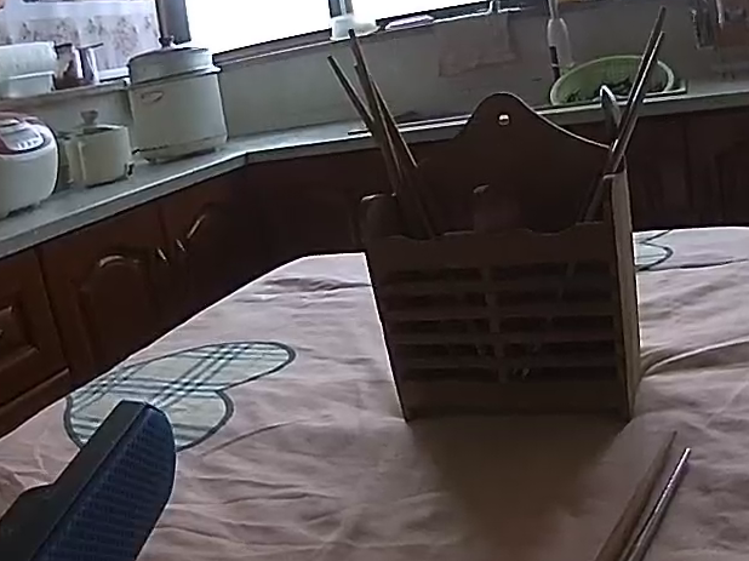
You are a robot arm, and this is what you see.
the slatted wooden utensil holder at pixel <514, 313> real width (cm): 15
